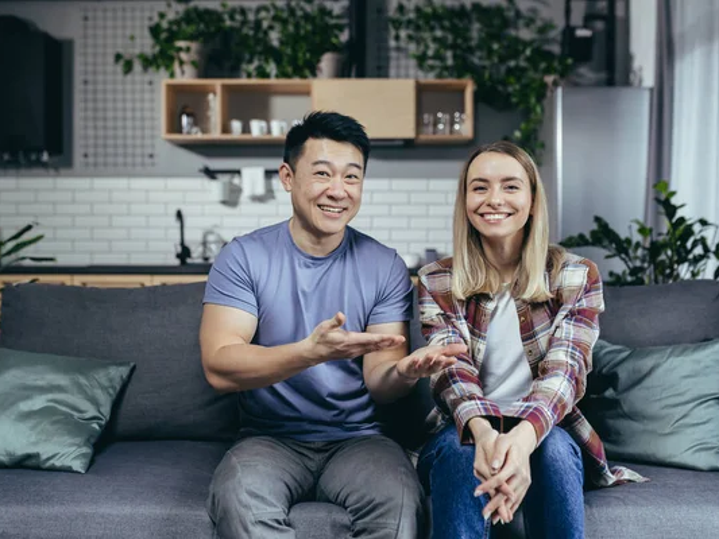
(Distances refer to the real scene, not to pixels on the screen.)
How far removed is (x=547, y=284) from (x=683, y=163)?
88.7 inches

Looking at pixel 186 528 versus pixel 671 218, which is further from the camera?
pixel 671 218

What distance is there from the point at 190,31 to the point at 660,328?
3.68 m

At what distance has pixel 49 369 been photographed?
2043mm

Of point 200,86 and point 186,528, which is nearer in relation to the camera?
point 186,528

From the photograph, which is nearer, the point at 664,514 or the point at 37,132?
the point at 664,514

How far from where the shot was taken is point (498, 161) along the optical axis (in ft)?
6.01

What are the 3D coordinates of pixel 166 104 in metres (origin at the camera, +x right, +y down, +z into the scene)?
(-1.21, -1.04, 4.69)

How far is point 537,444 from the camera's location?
1.58m

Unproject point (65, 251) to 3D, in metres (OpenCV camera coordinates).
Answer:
(-1.98, -0.12, 5.03)

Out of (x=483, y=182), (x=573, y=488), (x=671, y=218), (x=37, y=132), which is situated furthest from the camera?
(x=37, y=132)

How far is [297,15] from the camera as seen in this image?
4.98 m

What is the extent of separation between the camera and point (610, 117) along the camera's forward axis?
4237 millimetres

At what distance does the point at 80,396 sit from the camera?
2010mm

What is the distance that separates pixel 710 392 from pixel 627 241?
1.15 m

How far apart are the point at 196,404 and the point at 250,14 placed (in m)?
3.56

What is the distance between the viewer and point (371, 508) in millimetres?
1582

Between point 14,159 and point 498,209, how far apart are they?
13.7 feet

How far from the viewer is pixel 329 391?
5.95ft

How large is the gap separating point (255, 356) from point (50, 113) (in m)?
3.84

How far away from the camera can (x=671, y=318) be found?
2.20 m

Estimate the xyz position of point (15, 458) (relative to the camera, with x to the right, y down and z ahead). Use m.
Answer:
(-0.87, 0.48, 1.87)

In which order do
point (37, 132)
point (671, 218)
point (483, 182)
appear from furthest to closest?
point (37, 132)
point (671, 218)
point (483, 182)
